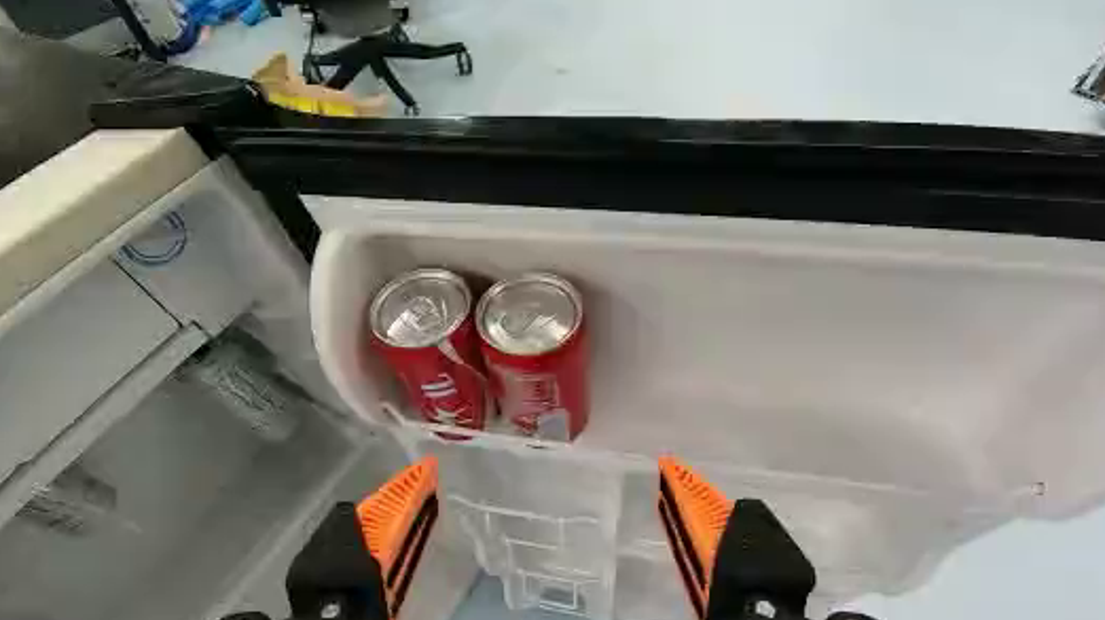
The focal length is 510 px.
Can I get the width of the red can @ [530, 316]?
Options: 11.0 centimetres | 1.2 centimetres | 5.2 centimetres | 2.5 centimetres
5.2 centimetres
